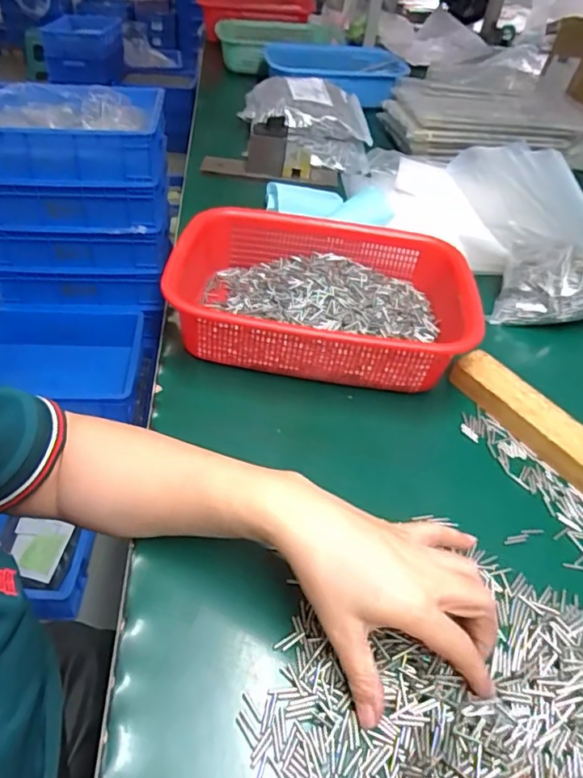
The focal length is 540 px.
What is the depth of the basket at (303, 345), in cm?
55.6
